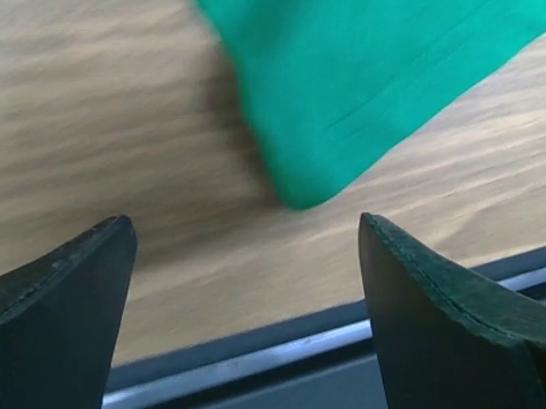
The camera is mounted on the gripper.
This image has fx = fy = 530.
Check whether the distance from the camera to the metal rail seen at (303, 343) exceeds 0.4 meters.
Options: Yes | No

No

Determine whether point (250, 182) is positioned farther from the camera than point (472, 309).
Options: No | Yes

Yes

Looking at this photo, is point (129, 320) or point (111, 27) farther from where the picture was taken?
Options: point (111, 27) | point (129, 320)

point (129, 320)

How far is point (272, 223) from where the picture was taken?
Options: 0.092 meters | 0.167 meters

0.167 meters

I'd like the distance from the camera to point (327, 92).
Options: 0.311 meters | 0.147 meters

0.147 meters

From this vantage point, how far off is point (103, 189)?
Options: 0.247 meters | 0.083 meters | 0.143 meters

0.143 meters

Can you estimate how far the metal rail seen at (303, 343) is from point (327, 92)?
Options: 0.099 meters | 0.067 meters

0.099 meters

